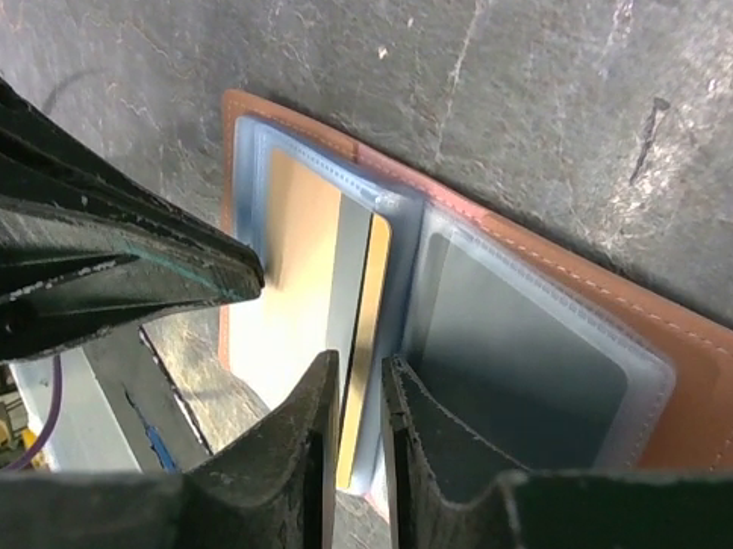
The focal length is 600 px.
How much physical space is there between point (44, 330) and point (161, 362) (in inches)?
5.79

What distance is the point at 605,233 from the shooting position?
104 mm

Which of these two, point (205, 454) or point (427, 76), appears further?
point (205, 454)

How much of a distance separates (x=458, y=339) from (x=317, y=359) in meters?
0.03

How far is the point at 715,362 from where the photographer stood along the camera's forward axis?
90mm

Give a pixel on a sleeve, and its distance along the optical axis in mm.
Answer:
(291, 279), 171 mm

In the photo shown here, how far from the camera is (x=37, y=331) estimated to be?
176mm

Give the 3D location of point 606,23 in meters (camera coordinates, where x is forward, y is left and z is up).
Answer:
(0.096, -0.039, 0.040)

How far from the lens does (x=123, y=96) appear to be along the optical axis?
0.885ft

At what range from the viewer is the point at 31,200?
0.467 feet

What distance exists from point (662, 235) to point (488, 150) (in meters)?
0.04

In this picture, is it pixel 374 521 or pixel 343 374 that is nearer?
pixel 343 374

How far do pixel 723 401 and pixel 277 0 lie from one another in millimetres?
143

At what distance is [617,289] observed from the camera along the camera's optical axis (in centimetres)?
10.1

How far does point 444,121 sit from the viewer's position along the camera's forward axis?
12.7 centimetres

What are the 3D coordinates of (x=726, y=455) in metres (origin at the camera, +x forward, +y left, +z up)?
(0.092, -0.057, -0.029)

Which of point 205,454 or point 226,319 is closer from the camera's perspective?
point 226,319

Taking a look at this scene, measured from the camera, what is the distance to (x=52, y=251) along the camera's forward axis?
160mm
